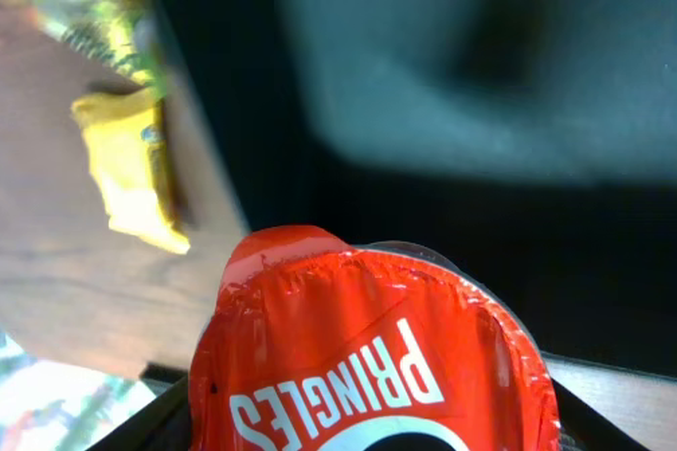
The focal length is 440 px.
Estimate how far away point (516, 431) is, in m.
0.071
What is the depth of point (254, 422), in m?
0.074
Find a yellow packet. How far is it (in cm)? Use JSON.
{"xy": [116, 118], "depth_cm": 26.3}
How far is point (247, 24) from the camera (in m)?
0.189
